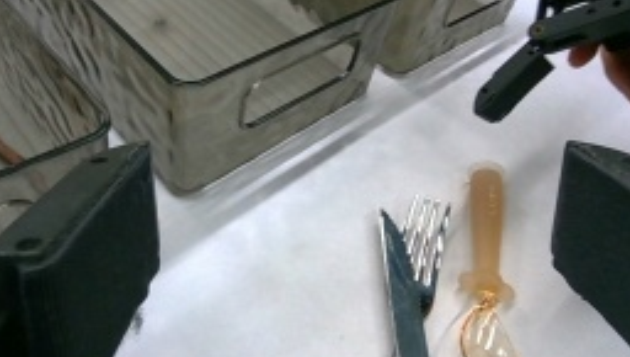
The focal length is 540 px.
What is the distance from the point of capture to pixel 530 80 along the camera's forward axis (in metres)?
0.249

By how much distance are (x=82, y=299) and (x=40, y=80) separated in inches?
7.70

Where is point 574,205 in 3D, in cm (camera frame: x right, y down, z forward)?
(4.4, 0.5, 9.2)

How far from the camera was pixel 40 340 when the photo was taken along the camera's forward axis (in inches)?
2.62

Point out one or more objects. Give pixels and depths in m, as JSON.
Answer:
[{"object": "spoon", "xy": [483, 257], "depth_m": 0.268}]

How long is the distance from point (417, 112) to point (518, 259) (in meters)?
0.113

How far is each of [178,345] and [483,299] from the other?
0.458ft

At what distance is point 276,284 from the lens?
9.84 inches

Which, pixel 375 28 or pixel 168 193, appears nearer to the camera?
pixel 168 193

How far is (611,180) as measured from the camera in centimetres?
8.3

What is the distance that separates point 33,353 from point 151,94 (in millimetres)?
179

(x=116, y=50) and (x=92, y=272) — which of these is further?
(x=116, y=50)

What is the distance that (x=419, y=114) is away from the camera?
345 mm

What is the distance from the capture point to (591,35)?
23.0 cm

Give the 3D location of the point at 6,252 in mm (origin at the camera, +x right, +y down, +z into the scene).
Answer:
(-37, 9, 64)

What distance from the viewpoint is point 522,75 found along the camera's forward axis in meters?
0.244

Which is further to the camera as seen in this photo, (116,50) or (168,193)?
(168,193)

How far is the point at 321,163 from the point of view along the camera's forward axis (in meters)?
0.303
